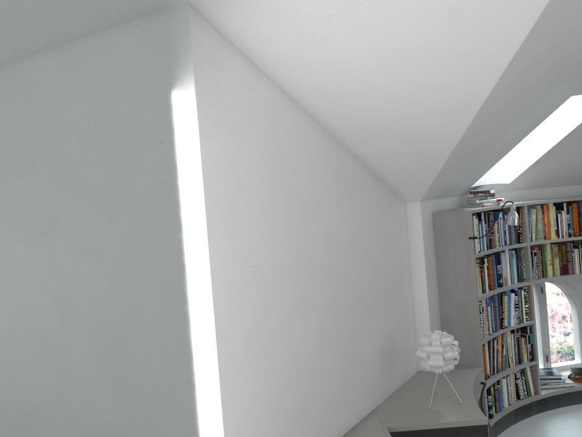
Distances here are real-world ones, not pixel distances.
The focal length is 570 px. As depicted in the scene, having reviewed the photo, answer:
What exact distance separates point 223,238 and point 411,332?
261cm

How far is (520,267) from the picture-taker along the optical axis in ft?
18.4

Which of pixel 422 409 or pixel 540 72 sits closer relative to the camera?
pixel 540 72

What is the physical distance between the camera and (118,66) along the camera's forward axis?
303 centimetres

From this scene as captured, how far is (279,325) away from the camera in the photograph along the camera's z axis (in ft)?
10.7

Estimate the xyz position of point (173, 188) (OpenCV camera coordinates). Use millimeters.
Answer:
(-602, -152, 2885)

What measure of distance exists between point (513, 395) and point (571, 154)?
237cm

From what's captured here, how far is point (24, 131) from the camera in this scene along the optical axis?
3.55 metres

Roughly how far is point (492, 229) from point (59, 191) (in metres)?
3.81

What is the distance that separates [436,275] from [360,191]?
1416 mm

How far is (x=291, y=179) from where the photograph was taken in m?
3.45

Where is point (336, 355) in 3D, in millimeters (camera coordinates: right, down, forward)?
(302, 908, 3816)

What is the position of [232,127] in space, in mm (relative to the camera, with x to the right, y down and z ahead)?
(-309, -484, 2988)

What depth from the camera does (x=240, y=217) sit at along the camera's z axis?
301cm

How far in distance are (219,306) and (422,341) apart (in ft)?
6.46

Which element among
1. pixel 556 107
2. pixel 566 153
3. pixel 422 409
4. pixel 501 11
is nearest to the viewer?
pixel 501 11

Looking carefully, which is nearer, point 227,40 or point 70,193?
point 227,40

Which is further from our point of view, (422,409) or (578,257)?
(578,257)

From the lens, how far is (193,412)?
9.63 feet

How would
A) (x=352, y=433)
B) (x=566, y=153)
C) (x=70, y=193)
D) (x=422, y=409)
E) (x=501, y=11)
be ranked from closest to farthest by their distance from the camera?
1. (x=501, y=11)
2. (x=70, y=193)
3. (x=352, y=433)
4. (x=422, y=409)
5. (x=566, y=153)

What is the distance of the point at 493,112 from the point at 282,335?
74.8 inches

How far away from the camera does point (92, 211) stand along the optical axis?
3.25 m

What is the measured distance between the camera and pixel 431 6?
8.30ft
